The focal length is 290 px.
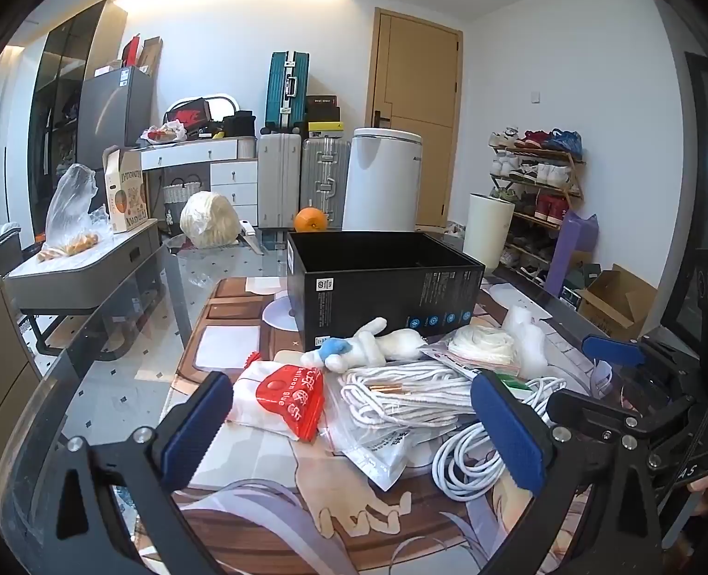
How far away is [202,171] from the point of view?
182.6 centimetres

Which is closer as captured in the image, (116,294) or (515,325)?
(515,325)

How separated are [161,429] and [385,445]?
0.12m

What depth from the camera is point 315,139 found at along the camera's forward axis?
5.815 feet

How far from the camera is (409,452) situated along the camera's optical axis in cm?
15.0

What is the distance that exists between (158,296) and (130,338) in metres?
0.09

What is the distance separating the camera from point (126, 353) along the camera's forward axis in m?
0.20

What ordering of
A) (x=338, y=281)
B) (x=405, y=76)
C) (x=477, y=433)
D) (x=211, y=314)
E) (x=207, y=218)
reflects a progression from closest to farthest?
(x=477, y=433) → (x=338, y=281) → (x=211, y=314) → (x=207, y=218) → (x=405, y=76)

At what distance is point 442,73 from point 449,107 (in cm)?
36.9

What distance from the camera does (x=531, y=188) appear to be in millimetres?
1495

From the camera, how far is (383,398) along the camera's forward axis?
15.7 cm

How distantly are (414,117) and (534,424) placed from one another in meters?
2.75

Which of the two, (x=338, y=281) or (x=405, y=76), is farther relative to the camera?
(x=405, y=76)

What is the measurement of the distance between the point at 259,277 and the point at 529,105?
221.1 centimetres

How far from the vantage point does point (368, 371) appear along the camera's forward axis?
197 millimetres

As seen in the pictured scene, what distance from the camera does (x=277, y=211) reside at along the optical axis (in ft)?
6.33

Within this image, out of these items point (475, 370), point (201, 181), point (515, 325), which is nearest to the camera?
point (475, 370)

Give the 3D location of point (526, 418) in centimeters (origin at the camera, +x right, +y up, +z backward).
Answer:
(5.3, -4.0, -6.9)

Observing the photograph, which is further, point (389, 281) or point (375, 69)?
point (375, 69)

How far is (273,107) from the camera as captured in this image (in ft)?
5.29

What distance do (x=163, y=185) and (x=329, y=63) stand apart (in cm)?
173.0

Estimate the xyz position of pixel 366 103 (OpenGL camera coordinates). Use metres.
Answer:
(0.110, 1.596, -2.101)

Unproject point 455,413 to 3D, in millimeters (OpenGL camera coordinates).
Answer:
(64, -79, -159)
